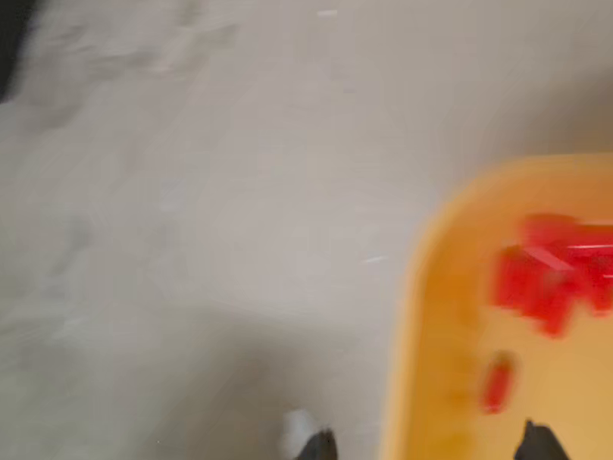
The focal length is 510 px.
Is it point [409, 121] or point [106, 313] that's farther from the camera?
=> point [106, 313]
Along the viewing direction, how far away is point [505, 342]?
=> about 22 cm
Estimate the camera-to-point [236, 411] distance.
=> about 30 cm
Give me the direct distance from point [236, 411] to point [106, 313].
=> about 12 cm
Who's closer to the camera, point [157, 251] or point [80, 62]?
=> point [157, 251]
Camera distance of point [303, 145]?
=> about 31 cm
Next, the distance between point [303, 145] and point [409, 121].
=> about 7 cm
